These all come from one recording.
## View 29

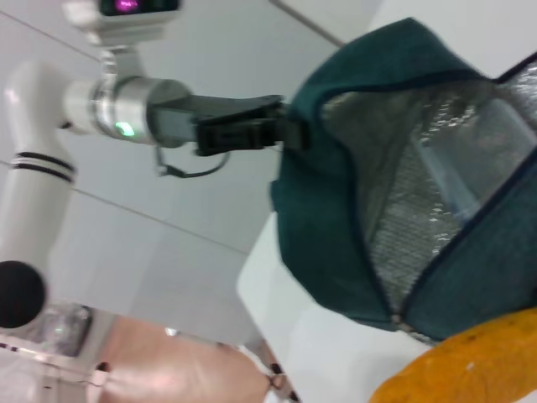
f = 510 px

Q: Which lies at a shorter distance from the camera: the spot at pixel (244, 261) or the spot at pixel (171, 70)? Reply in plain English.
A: Pretty sure it's the spot at pixel (171, 70).
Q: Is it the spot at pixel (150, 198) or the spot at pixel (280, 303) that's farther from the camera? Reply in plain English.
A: The spot at pixel (150, 198) is the farther one.
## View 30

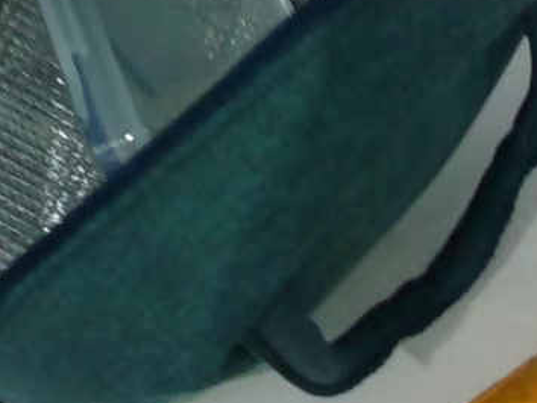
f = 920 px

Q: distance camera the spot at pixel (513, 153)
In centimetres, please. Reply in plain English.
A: About 29 centimetres from the camera.
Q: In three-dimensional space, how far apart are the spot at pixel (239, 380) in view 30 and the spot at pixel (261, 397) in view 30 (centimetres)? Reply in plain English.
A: Somewhere around 1 centimetre.
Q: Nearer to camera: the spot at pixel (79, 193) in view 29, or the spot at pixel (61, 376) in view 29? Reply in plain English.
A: I'd say the spot at pixel (79, 193) in view 29.
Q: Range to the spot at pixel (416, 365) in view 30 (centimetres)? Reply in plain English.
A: The depth is 31 centimetres.
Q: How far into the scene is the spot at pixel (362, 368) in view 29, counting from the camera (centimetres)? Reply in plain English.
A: It's 54 centimetres away.
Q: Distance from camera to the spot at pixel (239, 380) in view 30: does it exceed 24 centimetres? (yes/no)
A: Yes.
